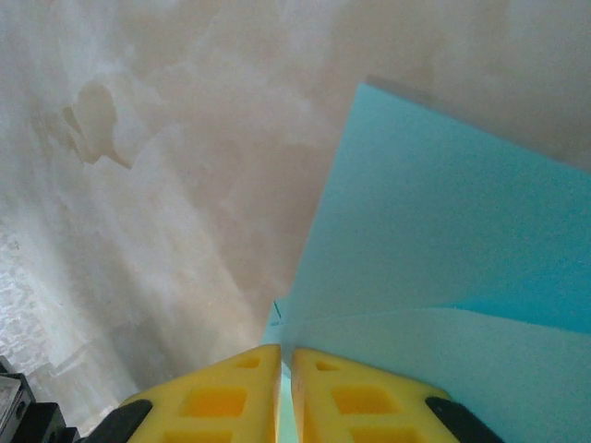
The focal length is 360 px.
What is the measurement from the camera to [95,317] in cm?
17.6

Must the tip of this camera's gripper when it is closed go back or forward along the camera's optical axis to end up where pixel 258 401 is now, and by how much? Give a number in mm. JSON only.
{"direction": "back", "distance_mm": 29}

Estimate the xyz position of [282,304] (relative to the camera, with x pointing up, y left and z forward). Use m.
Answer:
(-0.019, 0.003, 0.090)

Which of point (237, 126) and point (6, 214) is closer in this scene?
point (237, 126)

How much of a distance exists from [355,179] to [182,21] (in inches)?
2.23

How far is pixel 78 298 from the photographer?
7.26 inches

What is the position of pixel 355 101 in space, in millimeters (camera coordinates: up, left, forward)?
(22, -11, 63)

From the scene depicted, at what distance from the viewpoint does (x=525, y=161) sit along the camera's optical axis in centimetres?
5.0

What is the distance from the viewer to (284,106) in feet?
0.239

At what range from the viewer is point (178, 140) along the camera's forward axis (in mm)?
97

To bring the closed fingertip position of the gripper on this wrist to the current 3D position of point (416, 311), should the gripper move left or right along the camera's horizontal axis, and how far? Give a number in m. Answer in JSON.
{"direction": "right", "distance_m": 0.022}

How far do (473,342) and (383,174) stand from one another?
0.033 metres

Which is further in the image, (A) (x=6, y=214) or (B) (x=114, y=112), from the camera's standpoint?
(A) (x=6, y=214)

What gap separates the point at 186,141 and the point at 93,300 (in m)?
0.116

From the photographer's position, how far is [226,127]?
0.085 m

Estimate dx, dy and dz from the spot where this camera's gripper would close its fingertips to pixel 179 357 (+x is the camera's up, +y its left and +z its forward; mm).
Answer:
(-13, 43, 39)

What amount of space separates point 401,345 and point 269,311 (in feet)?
0.117

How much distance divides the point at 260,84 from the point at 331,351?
0.198 feet

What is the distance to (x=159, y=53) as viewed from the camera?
92mm

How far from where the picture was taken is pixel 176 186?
0.103 meters

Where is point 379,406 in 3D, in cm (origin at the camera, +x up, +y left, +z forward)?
(-3.6, -1.7, 7.2)

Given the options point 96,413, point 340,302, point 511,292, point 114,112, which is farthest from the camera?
point 96,413

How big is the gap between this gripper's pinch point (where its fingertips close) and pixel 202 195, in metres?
0.051

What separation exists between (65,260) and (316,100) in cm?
17.0

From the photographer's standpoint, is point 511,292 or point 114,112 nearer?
point 511,292

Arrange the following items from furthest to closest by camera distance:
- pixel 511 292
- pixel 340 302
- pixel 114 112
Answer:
pixel 114 112 → pixel 340 302 → pixel 511 292

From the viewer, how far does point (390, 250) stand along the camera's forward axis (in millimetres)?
67
